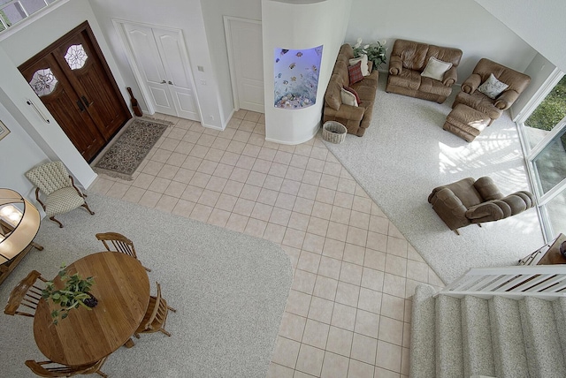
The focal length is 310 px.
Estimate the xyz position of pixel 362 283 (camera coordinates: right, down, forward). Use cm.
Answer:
(118, 141, 459)

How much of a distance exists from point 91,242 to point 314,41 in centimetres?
464

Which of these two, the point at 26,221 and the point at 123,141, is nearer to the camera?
the point at 26,221

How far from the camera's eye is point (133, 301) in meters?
3.51

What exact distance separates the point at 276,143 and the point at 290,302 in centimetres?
324

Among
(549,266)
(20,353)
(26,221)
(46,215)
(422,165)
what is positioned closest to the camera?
(26,221)

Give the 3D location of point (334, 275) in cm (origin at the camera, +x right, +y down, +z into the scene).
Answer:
(78, 132, 465)

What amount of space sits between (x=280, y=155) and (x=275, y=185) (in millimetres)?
750

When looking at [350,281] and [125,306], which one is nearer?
[125,306]

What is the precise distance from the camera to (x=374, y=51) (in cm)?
708

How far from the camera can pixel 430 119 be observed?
684 centimetres

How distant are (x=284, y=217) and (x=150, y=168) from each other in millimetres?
2765

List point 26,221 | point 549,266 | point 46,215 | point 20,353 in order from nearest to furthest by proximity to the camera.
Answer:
point 26,221 < point 549,266 < point 20,353 < point 46,215

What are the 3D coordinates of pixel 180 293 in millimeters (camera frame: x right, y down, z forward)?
(-1464, 1502, 4402)

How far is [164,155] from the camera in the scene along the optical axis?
19.9 feet

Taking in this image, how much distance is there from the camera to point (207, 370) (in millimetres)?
3832

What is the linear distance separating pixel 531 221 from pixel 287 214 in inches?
167

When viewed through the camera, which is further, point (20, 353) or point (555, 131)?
point (555, 131)

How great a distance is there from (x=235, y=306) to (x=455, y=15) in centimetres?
720

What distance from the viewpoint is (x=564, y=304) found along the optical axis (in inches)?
122

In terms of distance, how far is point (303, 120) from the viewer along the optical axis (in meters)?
5.92

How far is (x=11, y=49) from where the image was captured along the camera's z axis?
412 centimetres

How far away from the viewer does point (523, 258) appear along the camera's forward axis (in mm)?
4797
